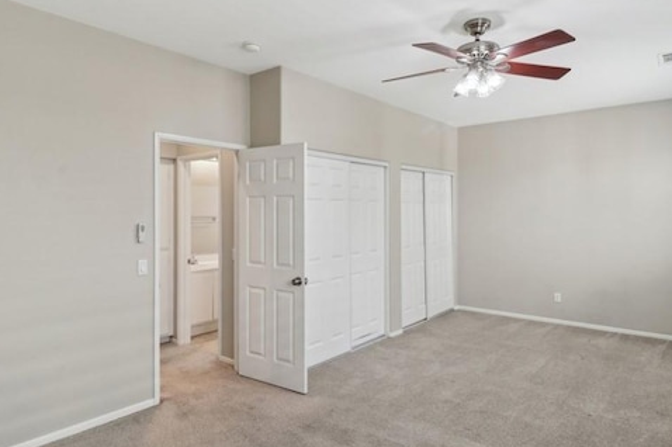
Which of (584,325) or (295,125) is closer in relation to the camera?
(295,125)

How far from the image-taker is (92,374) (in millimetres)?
3120

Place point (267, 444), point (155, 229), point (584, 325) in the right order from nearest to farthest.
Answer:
1. point (267, 444)
2. point (155, 229)
3. point (584, 325)

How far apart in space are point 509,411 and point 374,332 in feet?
6.56

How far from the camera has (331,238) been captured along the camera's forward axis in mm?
4405

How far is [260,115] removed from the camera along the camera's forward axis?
4.07 m

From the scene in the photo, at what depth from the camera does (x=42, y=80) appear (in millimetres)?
2899

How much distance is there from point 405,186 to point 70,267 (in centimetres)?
380

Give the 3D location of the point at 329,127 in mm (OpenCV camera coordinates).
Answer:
(-58, -964, 4378)

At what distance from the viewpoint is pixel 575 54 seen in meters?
3.49

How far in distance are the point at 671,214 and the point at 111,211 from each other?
567cm

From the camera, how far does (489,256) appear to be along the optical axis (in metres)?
6.26

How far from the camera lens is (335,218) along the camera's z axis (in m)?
4.46

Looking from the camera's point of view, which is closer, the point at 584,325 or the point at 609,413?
the point at 609,413

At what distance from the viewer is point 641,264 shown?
503cm

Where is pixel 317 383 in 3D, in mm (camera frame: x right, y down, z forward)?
(-160, 1389, 3824)

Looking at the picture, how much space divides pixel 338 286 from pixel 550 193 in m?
3.26

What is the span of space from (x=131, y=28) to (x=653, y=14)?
355 centimetres

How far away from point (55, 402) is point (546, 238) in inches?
217

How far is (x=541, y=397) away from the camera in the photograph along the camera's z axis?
345 centimetres

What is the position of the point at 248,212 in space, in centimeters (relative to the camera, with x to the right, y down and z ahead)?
(-79, -10, 402)

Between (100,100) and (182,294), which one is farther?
(182,294)

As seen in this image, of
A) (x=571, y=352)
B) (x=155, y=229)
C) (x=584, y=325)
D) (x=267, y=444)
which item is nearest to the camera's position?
(x=267, y=444)
